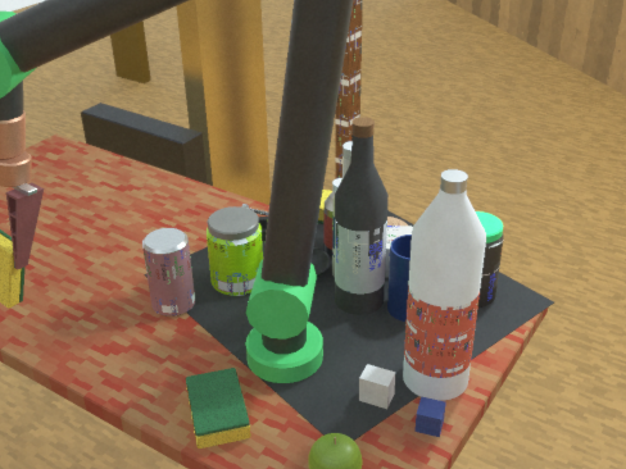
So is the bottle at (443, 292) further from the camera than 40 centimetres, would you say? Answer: yes
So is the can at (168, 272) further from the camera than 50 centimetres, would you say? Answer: yes
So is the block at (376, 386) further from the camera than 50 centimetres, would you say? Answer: yes
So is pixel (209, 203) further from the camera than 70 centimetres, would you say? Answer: yes
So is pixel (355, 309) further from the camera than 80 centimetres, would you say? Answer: yes
